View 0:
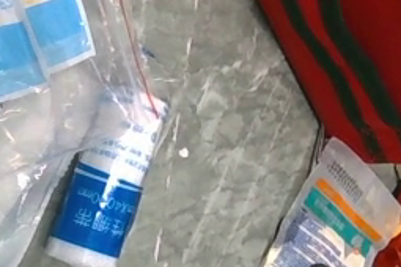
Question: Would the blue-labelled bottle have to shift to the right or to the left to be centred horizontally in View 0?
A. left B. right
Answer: B

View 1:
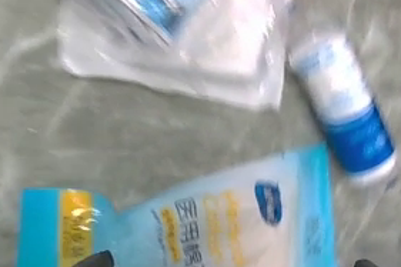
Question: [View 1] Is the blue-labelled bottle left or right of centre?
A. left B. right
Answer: B

